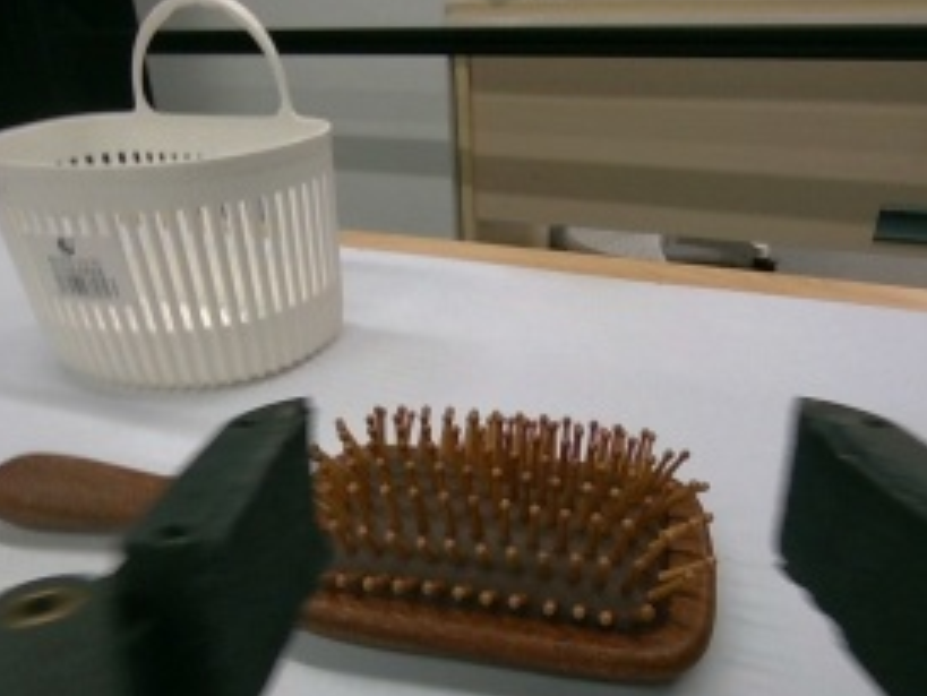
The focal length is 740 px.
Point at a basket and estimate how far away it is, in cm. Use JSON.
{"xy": [164, 212], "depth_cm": 28.5}
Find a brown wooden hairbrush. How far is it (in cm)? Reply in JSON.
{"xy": [517, 527], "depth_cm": 19.9}
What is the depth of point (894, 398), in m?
0.311
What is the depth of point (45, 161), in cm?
36.8
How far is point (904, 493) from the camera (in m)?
0.076
